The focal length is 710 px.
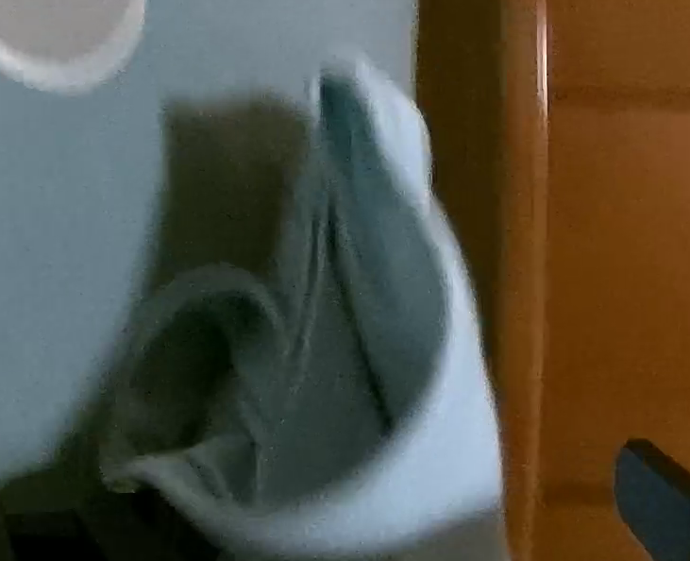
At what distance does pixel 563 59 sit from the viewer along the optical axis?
39.4 centimetres

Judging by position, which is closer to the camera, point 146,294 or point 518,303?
point 146,294

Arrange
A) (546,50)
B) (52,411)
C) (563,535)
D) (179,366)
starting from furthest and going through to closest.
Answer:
(563,535), (546,50), (179,366), (52,411)

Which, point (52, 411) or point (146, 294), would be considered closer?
point (52, 411)

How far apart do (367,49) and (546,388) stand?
0.836ft

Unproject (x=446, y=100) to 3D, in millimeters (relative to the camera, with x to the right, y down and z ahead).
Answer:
(59, -107, 406)

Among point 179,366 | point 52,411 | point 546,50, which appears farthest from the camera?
point 546,50

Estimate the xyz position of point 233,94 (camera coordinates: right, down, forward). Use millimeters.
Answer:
(-34, -55, 204)

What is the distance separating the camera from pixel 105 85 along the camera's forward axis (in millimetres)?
149

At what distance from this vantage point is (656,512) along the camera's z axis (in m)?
0.111

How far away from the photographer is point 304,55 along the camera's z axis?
0.248 meters

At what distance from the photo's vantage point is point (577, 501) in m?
0.459

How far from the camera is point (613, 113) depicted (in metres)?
0.398

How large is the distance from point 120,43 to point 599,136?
12.88 inches

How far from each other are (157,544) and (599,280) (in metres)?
0.389

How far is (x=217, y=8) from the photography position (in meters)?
0.189

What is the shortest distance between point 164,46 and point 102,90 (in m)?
0.027

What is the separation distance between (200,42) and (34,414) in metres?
0.108

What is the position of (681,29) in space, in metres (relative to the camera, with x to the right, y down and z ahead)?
(0.203, -0.156, 0.377)

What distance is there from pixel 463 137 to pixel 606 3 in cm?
12.2

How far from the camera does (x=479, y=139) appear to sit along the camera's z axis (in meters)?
0.402

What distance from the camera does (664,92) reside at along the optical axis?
15.31 inches
